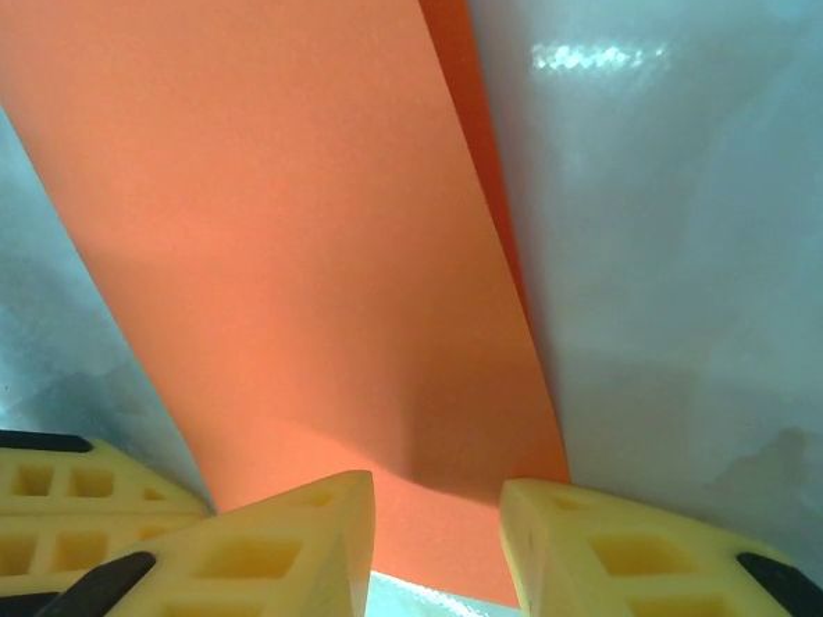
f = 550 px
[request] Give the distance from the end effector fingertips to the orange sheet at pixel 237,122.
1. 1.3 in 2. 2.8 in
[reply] 2. 2.8 in
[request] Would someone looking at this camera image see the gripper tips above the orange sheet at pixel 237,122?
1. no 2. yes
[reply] 1. no
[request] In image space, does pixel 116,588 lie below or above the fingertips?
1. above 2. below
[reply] 2. below
